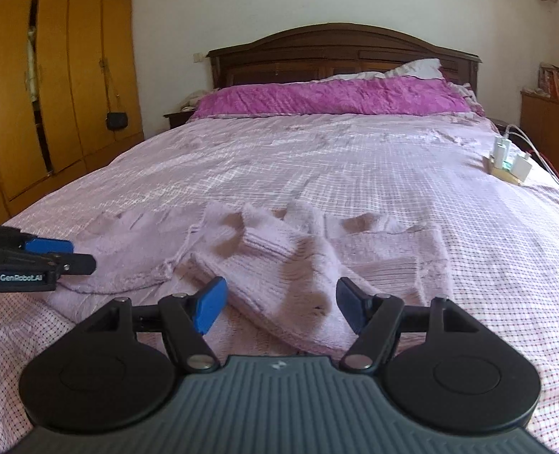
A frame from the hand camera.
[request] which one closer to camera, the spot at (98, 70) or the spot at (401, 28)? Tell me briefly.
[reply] The spot at (401, 28).
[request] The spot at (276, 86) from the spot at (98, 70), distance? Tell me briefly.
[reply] roughly 1.75 meters
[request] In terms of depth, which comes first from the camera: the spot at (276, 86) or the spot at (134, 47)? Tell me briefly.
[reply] Looks like the spot at (276, 86).
